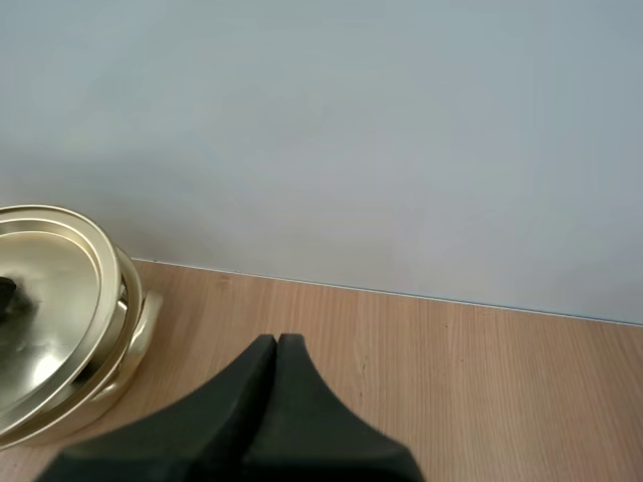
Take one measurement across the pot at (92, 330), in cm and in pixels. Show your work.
Physical span ≈ 15.1 cm
Edges: (80, 215), (80, 427)
Span in the image = 427 - 215 = 212 px
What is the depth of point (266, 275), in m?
0.383
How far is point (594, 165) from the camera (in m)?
0.227
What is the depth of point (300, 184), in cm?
27.5
